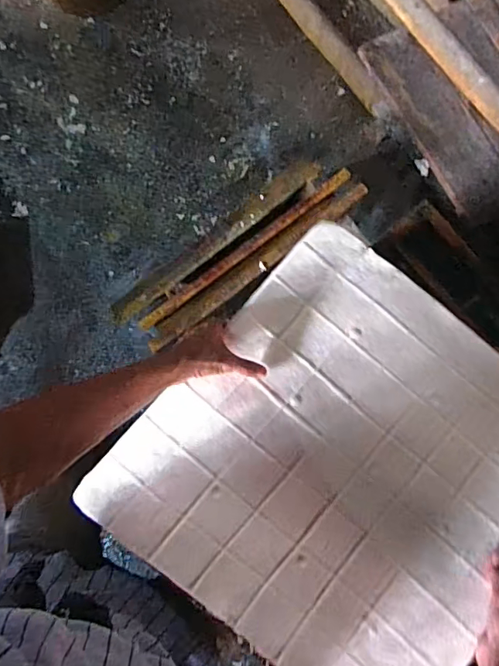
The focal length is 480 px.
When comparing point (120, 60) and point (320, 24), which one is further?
point (120, 60)

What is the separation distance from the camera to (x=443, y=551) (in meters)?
0.617

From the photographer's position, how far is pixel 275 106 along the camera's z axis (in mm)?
1474

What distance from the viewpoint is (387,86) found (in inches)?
42.96

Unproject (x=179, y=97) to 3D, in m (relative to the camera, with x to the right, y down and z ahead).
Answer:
(-0.215, -0.727, 1.487)

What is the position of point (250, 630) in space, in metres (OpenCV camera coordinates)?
(0.002, 0.370, 0.602)

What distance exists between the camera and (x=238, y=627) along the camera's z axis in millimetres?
601

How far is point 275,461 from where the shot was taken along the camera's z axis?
0.624 meters

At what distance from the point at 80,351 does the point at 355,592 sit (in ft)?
3.382

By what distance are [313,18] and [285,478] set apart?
121.4cm

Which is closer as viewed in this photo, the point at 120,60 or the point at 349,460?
the point at 349,460

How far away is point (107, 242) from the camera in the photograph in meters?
1.448

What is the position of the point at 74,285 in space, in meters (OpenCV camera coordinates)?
(-0.500, -0.138, 1.419)

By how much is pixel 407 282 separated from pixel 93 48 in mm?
1347

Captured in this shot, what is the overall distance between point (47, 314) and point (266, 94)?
0.932 m

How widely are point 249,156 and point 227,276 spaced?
701 millimetres

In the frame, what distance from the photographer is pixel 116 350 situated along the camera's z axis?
4.547 feet

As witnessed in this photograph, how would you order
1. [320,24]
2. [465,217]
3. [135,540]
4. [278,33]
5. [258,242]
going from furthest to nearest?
1. [278,33]
2. [320,24]
3. [465,217]
4. [258,242]
5. [135,540]

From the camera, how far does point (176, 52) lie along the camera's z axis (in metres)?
1.504

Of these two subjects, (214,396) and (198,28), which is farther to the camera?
(198,28)

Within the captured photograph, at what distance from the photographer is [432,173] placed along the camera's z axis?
109.6 centimetres

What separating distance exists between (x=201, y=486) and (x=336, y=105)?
127.0 centimetres

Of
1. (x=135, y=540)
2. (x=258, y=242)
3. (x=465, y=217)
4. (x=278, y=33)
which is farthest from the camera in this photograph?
(x=278, y=33)
